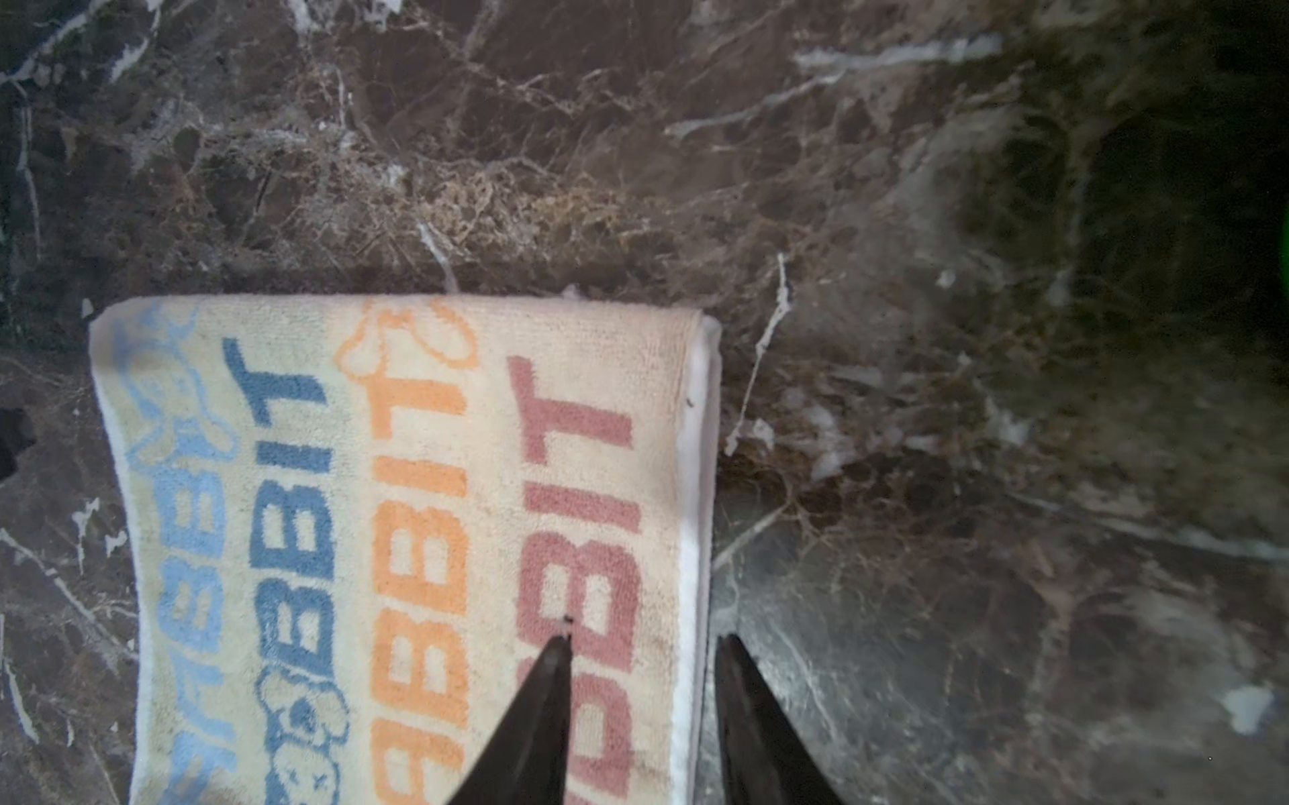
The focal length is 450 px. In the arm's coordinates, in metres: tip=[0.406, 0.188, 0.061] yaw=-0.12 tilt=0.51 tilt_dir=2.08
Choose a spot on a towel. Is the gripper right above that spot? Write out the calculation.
Towel: at (418, 479)
Spot straight below the gripper: (678, 577)
Offset right in the image ≈ -0.093 m
Offset up in the image ≈ 0.021 m
Image right, in the arm's axes = (cos(yaw), sin(yaw)) = (cos(-0.12), sin(-0.12)) = (0.993, -0.120)
Image up, in the arm's axes = (-sin(yaw), cos(yaw)) = (0.120, 0.993)
Move = offset right × image right + offset up × image up = -0.093 × (0.993, -0.120) + 0.021 × (0.120, 0.993) = (-0.090, 0.032) m
Target = tip + move = (0.406, 0.188) + (-0.090, 0.032) = (0.316, 0.220) m
Distance to move = √((-0.090)² + 0.032²) = 0.096 m
Lined up (within 0.02 m)? 0.096 ≥ 0.02, so no
